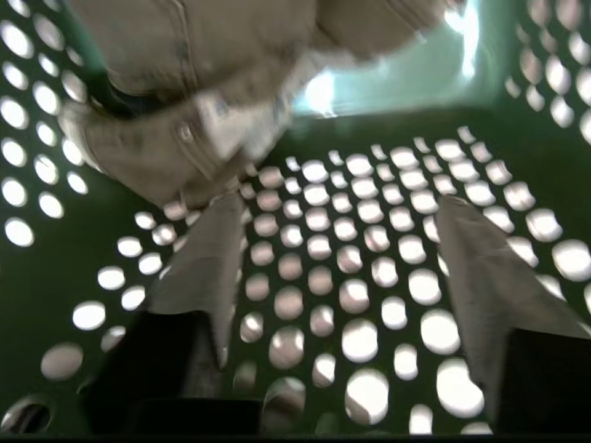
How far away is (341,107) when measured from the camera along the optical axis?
1.215 ft

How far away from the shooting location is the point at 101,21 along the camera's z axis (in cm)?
25.2

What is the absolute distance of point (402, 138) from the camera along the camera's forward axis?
339mm

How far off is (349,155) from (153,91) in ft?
0.51

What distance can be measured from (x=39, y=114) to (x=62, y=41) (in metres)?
0.06

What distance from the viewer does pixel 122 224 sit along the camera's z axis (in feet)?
0.99

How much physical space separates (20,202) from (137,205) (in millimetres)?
75

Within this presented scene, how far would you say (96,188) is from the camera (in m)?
0.31

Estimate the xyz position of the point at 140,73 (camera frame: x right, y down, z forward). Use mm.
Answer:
(-102, -98, 271)

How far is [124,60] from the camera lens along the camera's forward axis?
0.27 meters

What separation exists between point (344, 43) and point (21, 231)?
24.2 cm

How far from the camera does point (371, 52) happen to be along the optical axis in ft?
0.90

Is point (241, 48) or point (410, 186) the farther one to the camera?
point (410, 186)

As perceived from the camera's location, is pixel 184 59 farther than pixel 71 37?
No

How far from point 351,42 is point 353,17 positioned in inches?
0.63

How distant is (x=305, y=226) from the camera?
11.13 inches

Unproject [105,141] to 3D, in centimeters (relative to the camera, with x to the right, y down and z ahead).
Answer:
(-12.2, -5.2, 26.3)

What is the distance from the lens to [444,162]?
0.31 m

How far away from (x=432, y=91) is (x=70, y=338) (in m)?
0.33

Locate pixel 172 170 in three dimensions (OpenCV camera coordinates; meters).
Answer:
(-0.080, -0.034, 0.267)
